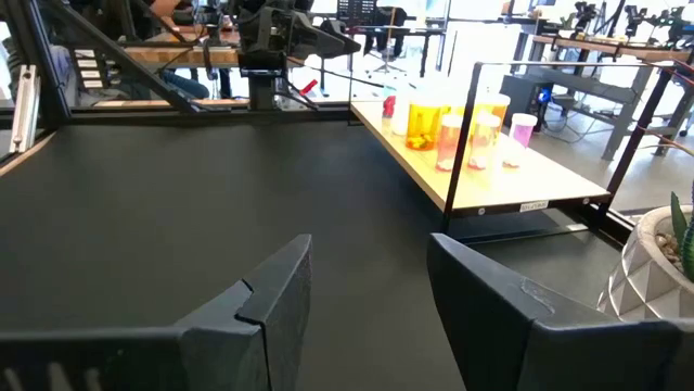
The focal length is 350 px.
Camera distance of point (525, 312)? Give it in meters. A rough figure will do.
Around 0.06 m
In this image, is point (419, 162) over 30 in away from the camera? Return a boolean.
False
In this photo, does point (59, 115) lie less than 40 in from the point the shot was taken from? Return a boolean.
True
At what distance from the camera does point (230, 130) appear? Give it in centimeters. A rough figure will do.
Around 66 cm
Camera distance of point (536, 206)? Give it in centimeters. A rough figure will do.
Around 36 cm
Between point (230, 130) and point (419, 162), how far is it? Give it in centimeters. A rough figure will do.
Around 39 cm
